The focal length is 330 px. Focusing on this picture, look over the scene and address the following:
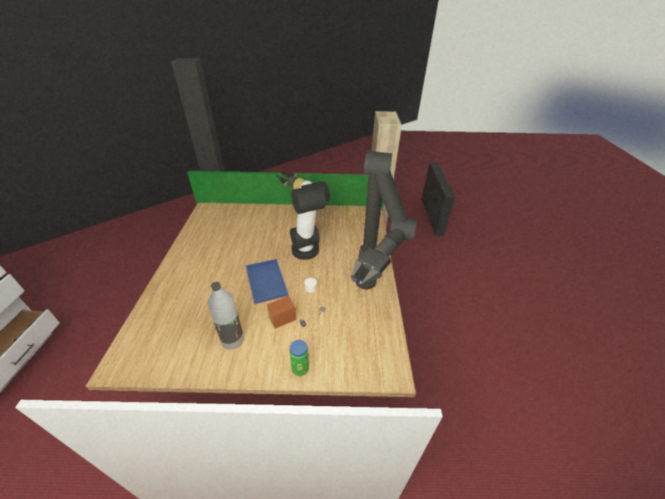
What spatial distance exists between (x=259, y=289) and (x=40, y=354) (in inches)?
72.16

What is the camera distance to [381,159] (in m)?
1.042

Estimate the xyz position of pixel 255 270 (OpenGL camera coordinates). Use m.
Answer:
(-0.369, -0.102, -1.566)

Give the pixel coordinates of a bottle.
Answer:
(225,317)

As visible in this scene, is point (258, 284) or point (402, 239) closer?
point (402, 239)

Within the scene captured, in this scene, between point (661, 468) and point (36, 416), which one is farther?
point (661, 468)

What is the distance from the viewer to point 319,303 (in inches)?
55.85

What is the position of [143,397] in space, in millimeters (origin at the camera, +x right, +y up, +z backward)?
(-1137, -892, -1961)

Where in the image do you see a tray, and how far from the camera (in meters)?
(266, 281), 1.513 meters

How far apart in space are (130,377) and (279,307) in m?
0.569

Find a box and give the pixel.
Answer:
[281,312]

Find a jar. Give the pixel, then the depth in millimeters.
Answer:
(299,358), 1084 millimeters

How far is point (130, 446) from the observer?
105.9cm

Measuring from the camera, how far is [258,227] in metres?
1.837

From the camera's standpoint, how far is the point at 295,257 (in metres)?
1.641

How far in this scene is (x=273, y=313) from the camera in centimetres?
126.3

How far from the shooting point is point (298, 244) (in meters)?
1.565

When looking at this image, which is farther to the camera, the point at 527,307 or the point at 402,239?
the point at 527,307

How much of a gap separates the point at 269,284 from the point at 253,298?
0.120m

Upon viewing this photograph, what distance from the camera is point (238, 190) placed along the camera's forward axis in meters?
1.965

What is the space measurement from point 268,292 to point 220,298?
38.9 centimetres
